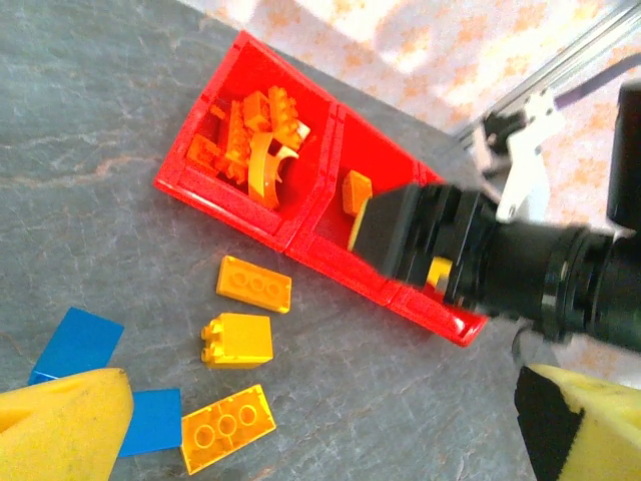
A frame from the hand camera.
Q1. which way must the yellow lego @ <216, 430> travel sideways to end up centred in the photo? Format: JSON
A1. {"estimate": "right"}

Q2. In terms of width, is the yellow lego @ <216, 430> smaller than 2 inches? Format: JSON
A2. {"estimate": true}

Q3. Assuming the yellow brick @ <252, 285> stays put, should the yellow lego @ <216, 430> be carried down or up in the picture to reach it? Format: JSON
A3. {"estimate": "up"}

